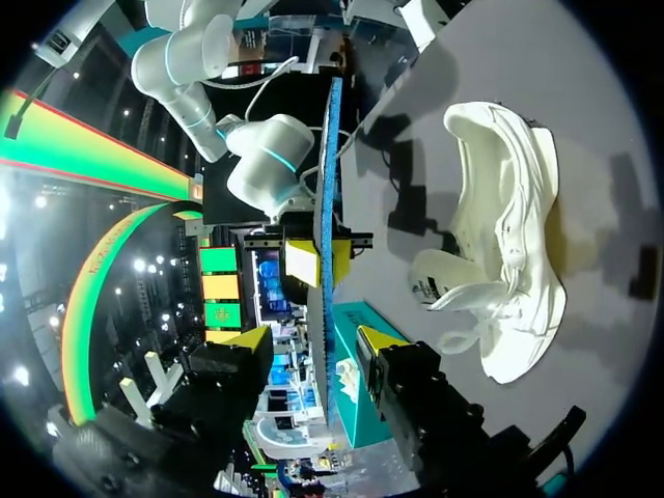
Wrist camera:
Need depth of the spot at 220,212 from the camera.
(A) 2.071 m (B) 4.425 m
A
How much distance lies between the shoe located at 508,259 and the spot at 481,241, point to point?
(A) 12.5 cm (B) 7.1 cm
B
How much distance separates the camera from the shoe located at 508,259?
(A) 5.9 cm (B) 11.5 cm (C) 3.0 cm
B
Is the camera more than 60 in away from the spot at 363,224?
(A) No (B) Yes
A
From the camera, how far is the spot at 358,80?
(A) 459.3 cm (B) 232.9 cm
B
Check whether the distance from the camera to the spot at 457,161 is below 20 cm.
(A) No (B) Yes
A
